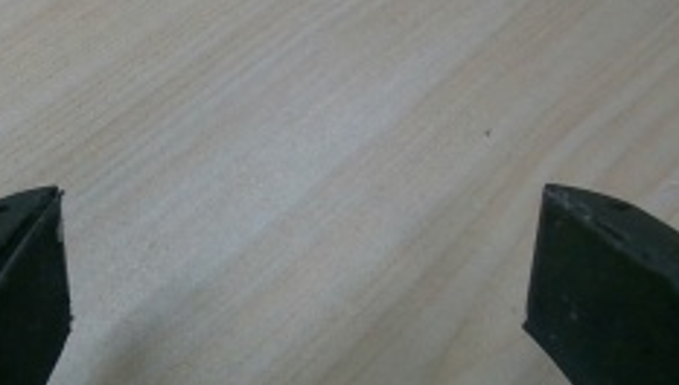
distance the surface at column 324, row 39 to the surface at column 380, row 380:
78 millimeters
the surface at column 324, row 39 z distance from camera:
151 millimeters
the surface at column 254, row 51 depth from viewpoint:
147 millimeters
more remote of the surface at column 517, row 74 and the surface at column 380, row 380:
the surface at column 517, row 74
